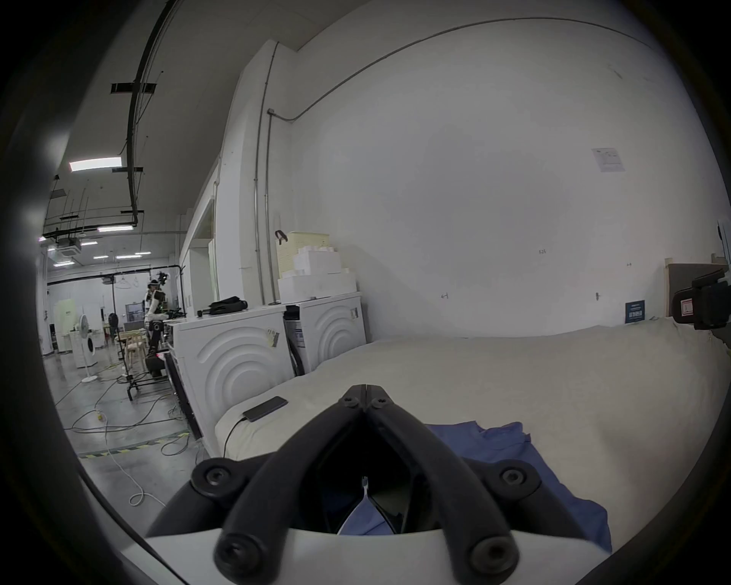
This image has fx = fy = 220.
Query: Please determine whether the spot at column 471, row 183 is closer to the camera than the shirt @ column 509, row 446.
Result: no
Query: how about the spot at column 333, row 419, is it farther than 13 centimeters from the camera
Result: no
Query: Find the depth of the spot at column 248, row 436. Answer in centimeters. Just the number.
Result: 50.6
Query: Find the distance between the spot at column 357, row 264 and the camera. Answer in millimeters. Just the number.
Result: 1745
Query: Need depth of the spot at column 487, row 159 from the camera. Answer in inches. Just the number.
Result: 41.2
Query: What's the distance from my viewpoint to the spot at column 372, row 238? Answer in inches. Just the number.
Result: 64.1
